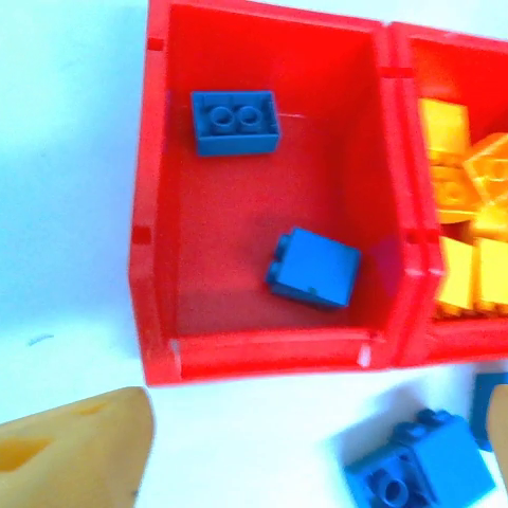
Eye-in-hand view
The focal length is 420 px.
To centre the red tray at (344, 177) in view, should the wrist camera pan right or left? right
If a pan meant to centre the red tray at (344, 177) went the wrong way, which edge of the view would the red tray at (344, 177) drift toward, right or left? right
